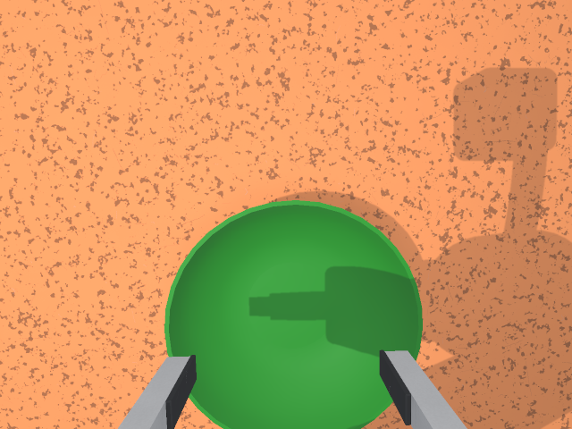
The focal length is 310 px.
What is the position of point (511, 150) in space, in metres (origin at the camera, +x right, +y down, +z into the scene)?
(0.181, -0.051, 0.252)

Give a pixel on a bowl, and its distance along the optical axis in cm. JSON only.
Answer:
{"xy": [292, 317], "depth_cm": 25.7}

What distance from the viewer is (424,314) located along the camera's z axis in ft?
0.867

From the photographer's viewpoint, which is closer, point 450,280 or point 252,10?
point 252,10

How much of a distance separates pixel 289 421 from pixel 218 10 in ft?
1.029

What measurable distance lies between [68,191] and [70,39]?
0.114 meters

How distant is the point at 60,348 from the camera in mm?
259

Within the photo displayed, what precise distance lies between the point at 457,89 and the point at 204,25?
20.1 centimetres

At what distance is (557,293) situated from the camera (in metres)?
0.265

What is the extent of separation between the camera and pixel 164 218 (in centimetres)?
25.0

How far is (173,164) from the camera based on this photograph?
0.246 m

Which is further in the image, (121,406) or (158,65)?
(121,406)

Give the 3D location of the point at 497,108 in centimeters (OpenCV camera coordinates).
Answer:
(16.7, -8.4, 24.8)

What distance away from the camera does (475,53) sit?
243 millimetres

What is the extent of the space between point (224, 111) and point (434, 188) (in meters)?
0.178

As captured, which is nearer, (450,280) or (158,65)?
(158,65)

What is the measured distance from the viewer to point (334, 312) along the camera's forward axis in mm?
258

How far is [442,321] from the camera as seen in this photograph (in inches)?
10.44
